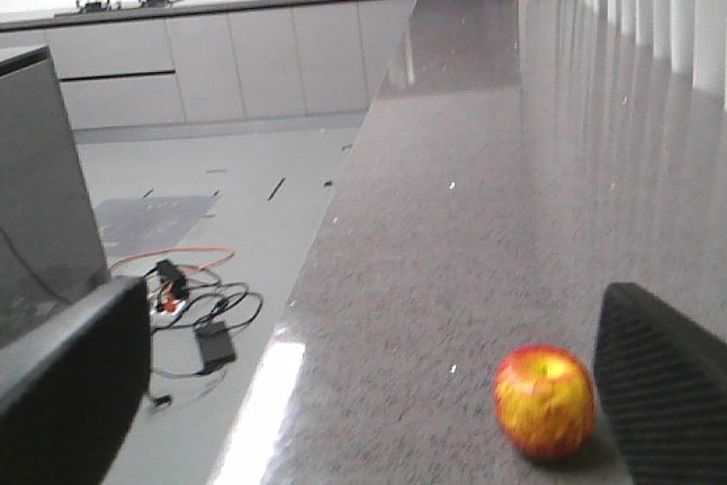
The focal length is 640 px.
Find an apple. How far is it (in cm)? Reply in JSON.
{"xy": [545, 408], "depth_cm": 43.9}
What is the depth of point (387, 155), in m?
1.111
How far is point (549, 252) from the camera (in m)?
0.742
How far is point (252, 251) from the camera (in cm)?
270.5
